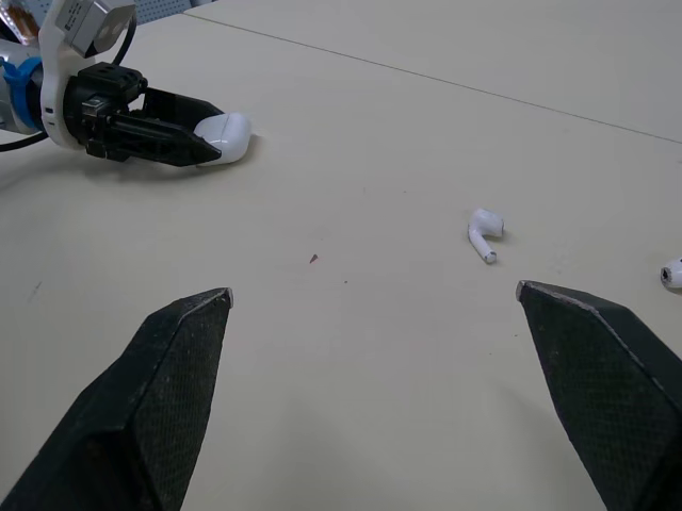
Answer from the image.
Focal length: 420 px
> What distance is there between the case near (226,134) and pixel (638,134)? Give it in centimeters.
28.0 cm or so.
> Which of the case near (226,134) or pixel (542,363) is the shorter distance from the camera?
Looks like pixel (542,363).
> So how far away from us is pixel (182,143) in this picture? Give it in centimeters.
28.1 cm from the camera.
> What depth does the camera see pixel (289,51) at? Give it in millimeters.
Approximately 480 mm.
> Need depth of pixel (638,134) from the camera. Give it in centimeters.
Roughly 27.2 cm from the viewpoint.
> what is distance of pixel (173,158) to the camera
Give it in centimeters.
The depth is 28.7 cm.
